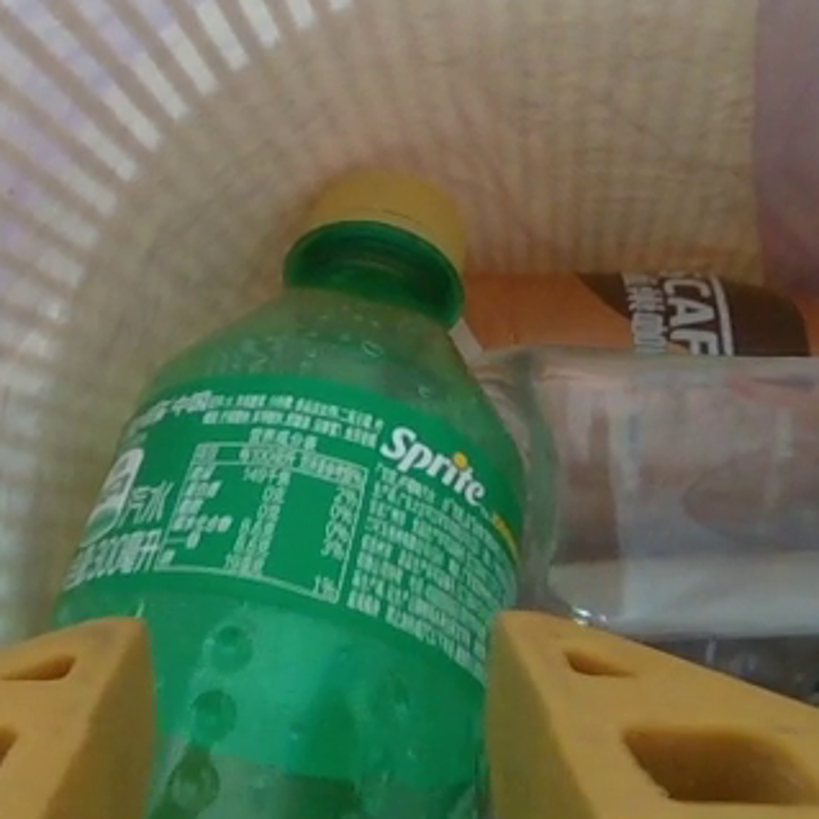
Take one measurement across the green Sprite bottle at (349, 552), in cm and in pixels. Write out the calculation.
True span ~ 5.8 cm
Edge pixels: (82, 532), (520, 566)
Span in pixels = sqrt((520 - 82)**2 + (566 - 532)**2) = 439 px
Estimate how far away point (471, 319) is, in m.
0.223
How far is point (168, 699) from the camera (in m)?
0.106
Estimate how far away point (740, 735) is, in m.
0.071
